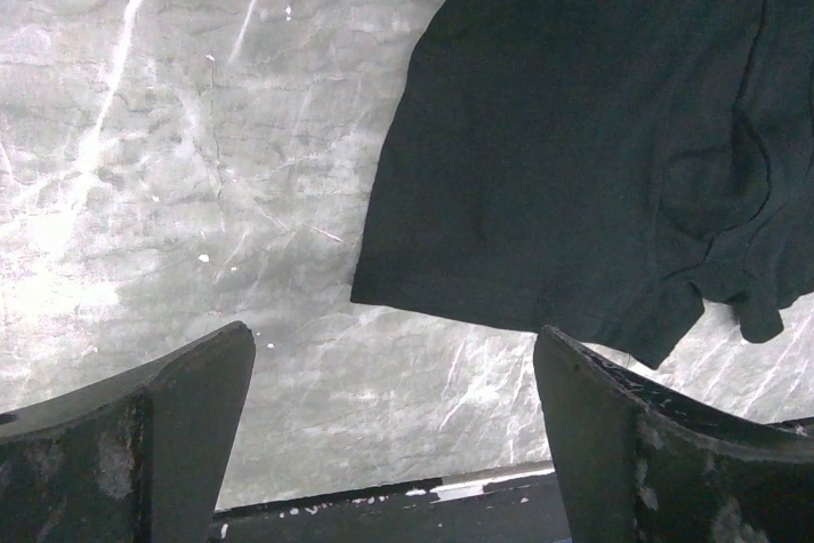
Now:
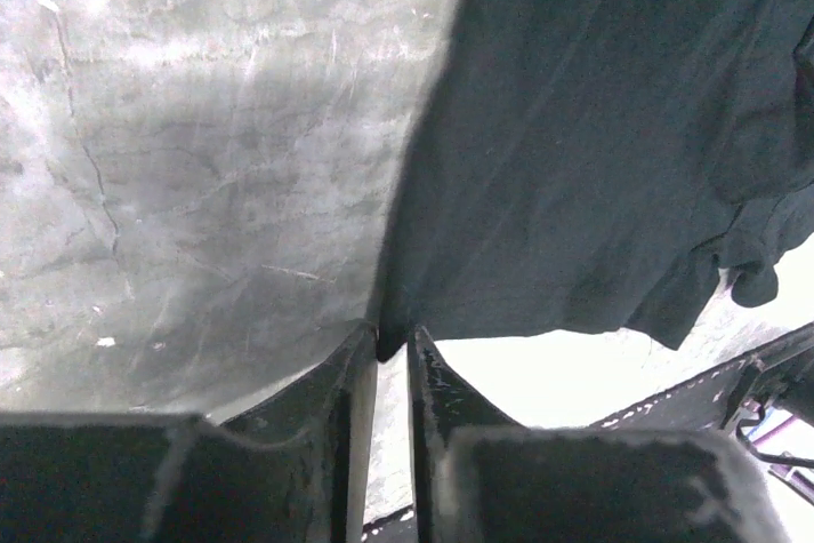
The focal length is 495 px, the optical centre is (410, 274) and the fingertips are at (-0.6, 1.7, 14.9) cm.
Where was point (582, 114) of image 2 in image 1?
[524, 143]
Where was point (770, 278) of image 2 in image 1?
[768, 314]
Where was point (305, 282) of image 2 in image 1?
[333, 243]
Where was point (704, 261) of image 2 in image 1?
[680, 288]
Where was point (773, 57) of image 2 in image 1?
[701, 108]
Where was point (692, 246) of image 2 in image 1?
[665, 273]
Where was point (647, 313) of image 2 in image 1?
[625, 331]
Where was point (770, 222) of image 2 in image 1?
[748, 254]
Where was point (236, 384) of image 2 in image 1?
[281, 312]
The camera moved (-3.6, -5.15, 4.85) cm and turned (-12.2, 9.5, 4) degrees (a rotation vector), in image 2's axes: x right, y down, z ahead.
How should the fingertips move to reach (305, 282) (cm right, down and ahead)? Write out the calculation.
In image 1: (333, 243)
Lens distortion: small
Corrected for the turn = (333, 243) rotated by (12.2, -9.5, -4) degrees = (235, 139)
Shift in y = 139 − 282 = -143 px
Pixels from centre = 139 − 274 = -135 px
Depth = (focal length × move down − pixels from centre × move ahead) ÷ shift = (495 × (-5.15) − (-135) × 4.85) ÷ (-143) = (-2549.25 − (-654.75)) ÷ (-143) = -1894.5 ÷ (-143) = 13.2 cm
Right of the camera = (x − centre x) × depth ÷ focal length = (305 − 410) × 13.2 ÷ 495 = -2.8 cm
Down from the camera = (y − centre y) × depth ÷ focal length = (282 − 274) × 13.2 ÷ 495 = 0.2 cm
Offset = (right, down, depth) − fingertips = (-2.8, 0.2, 13.2) − (-0.6, 1.7, 14.9) = (-2.2, -1.5, -1.7) cm
Between the fingers? no
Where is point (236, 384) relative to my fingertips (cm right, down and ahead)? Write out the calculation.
In image 1: (281, 312)
Lens distortion: small
Corrected for the turn = (281, 312) rotated by (12.2, -9.5, -4) degrees = (187, 218)
Shift in y = 218 − 384 = -166 px
Pixels from centre = 218 − 274 = -56 px
Depth = (focal length × move down − pixels from centre × move ahead) ÷ shift = (495 × (-5.15) − (-56) × 4.85) ÷ (-166) = (-2549.25 − (-271.6)) ÷ (-166) = -2277.65 ÷ (-166) = 13.7 cm
Right of the camera = (x − centre x) × depth ÷ focal length = (236 − 410) × 13.7 ÷ 495 = -4.8 cm
Down from the camera = (y − centre y) × depth ÷ focal length = (384 − 274) × 13.7 ÷ 495 = 3.0 cm
Offset = (right, down, depth) − fingertips = (-4.8, 3.0, 13.7) − (-0.6, 1.7, 14.9) = (-4.2, 1.3, -1.2) cm
Between the fingers? maybe
